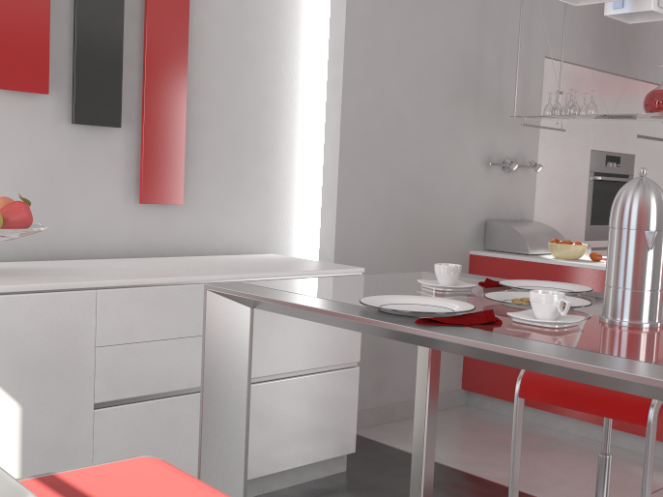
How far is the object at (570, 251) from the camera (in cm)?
454.7
